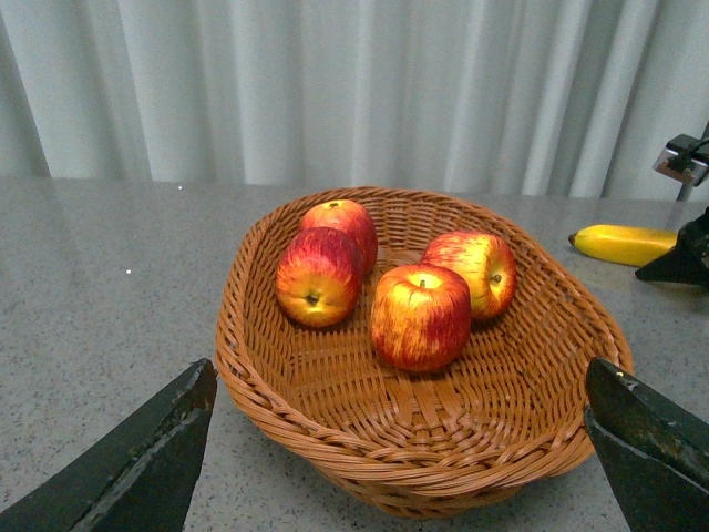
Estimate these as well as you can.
Looking through the camera, pixel column 254, row 103 is about 61.0 cm away.
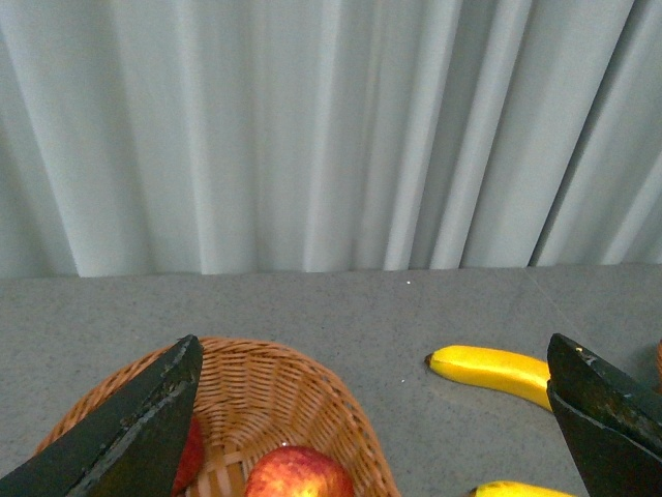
Looking through the camera, pixel column 618, row 137 is about 56.7 cm away.
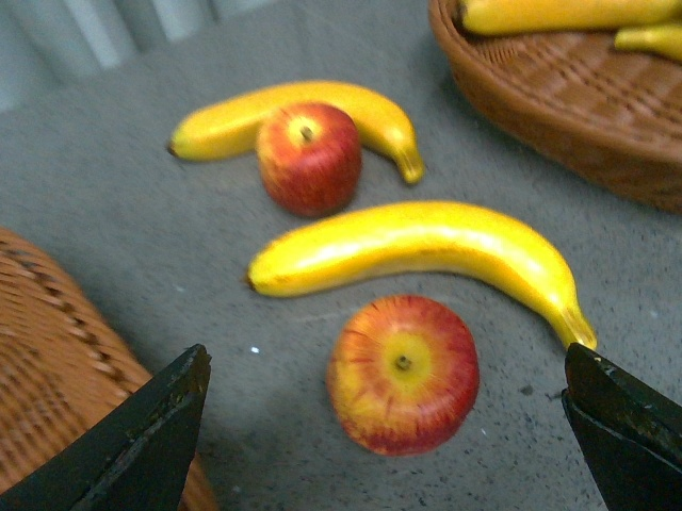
Looking through the camera, pixel column 537, row 153 is about 31.8 cm away.
